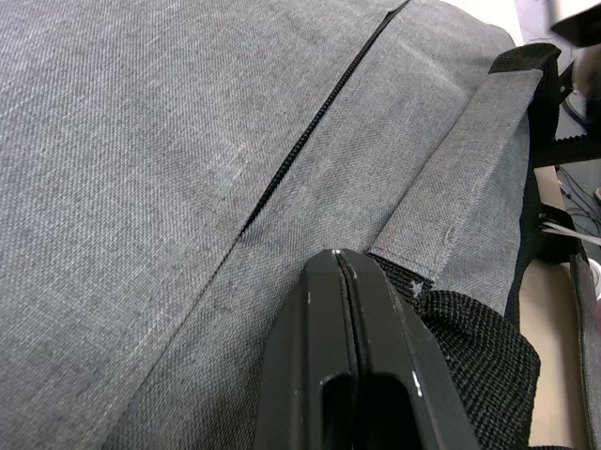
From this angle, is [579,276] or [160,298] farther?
[579,276]

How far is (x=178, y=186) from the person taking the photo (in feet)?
0.28

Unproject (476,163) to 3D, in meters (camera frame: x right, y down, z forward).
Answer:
(0.056, -0.020, 0.115)

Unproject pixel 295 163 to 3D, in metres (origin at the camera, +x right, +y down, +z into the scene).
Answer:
(-0.001, -0.017, 0.102)

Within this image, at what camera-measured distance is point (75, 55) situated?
0.09 meters

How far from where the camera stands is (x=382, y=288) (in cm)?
7.3

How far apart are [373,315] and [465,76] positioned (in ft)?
0.43

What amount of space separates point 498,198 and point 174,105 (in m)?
0.11

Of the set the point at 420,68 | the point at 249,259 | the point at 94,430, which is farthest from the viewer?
the point at 420,68

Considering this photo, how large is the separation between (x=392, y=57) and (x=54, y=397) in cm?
14.1

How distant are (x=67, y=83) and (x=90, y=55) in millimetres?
11

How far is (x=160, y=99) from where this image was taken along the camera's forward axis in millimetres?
92

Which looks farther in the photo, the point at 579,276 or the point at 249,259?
the point at 579,276

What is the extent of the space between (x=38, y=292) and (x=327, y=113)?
8.6cm

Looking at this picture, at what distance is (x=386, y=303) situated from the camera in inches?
2.72

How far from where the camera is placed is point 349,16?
0.446 feet

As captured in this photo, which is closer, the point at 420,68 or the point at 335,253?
the point at 335,253

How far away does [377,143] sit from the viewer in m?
0.12

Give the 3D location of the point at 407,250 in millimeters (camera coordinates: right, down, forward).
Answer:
(29, 7, 99)

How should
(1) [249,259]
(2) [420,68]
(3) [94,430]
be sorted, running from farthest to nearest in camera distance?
(2) [420,68], (1) [249,259], (3) [94,430]

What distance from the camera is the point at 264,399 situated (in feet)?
0.20

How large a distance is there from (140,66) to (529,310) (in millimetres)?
158

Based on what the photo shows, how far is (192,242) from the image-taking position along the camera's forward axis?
82mm
